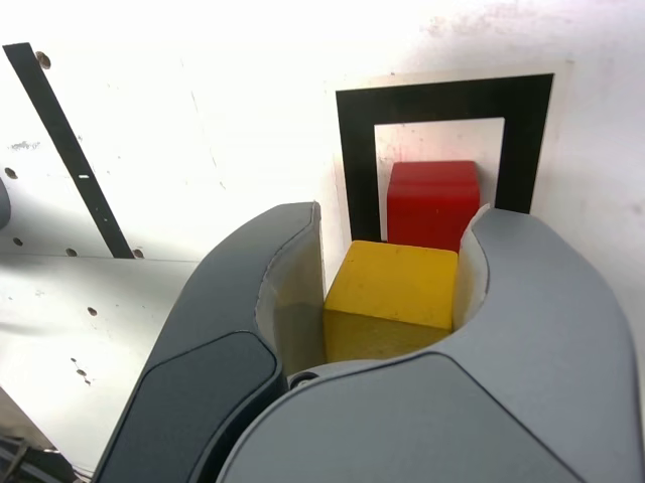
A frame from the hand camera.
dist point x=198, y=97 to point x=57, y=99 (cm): 9
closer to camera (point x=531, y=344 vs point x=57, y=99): point x=531, y=344
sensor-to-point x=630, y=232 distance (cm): 20
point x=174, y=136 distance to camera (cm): 23
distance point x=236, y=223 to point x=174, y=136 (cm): 6
